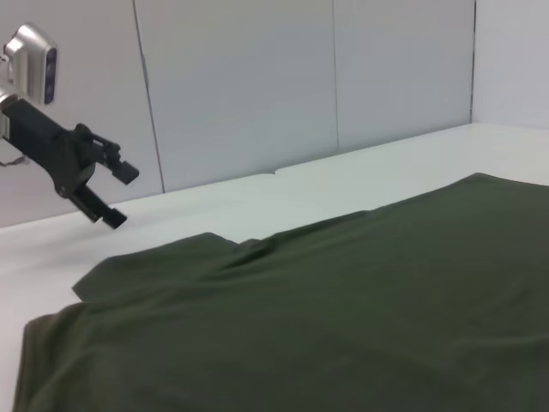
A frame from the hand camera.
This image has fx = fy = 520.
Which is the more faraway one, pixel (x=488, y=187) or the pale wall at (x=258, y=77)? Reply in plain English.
The pale wall at (x=258, y=77), I'd say.
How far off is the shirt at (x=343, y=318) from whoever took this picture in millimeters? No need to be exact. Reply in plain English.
444 mm or so.
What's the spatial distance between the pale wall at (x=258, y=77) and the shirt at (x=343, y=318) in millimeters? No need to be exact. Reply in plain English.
About 629 mm, straight-line.
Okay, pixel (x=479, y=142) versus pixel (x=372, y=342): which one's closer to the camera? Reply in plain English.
Pixel (x=372, y=342) sits closer.
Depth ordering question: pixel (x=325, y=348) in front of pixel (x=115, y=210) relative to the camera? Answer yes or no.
yes
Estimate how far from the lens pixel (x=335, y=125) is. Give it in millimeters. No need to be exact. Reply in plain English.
1084 mm from the camera.
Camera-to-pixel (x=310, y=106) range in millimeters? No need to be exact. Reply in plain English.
I'd estimate 1042 mm.
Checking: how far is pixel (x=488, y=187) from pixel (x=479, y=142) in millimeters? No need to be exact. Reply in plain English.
Approximately 339 mm.
